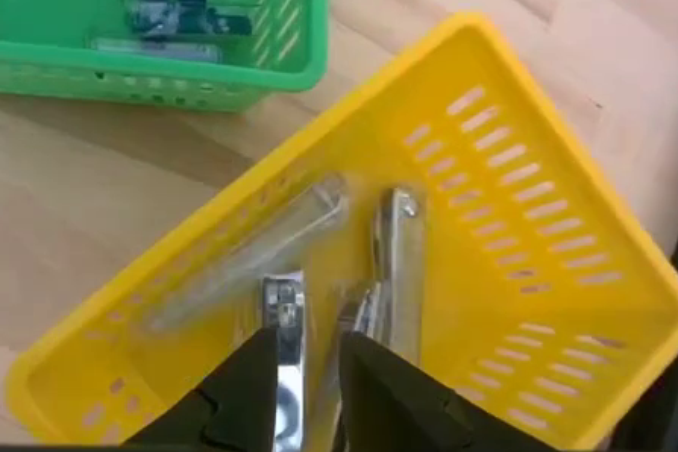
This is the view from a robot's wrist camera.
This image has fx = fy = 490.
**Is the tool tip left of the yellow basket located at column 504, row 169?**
Yes.

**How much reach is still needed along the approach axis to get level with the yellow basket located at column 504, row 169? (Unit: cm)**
5.8

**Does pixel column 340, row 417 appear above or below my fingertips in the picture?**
Below.

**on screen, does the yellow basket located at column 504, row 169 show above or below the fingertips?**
Above.

